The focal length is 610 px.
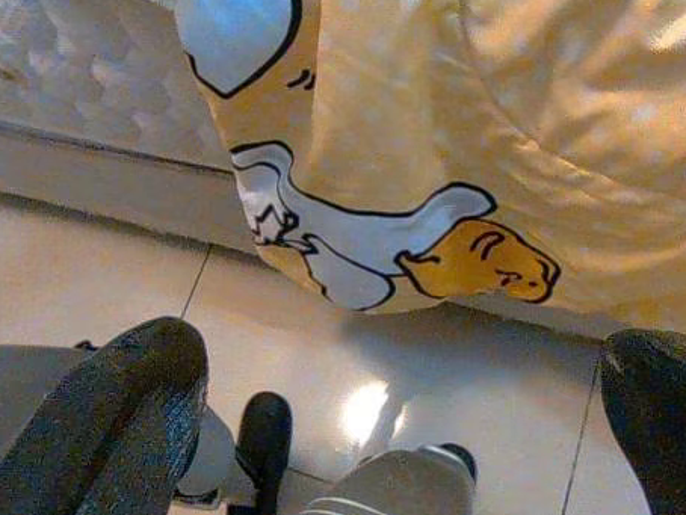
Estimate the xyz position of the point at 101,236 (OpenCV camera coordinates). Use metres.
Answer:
(-0.347, -0.029, 0.897)

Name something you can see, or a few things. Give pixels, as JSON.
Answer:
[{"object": "glossy floor tiles", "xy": [12, 280]}]

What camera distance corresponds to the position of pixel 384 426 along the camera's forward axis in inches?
28.25

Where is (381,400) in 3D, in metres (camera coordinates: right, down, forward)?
(0.046, 0.173, 0.728)

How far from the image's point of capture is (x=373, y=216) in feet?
1.456

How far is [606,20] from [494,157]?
0.118m

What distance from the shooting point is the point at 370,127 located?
0.367m

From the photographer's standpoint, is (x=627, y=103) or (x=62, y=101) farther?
(x=62, y=101)

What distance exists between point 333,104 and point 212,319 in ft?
1.648

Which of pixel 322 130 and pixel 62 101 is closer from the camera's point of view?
pixel 322 130

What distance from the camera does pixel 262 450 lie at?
2.215ft

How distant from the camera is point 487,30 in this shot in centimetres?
30.8

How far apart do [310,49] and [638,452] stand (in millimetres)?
304

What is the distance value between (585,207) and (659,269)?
7.4 cm

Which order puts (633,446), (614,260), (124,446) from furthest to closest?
(614,260) > (633,446) > (124,446)

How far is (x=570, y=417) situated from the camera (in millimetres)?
679

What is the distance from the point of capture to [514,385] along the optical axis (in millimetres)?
701

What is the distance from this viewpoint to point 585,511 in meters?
0.647
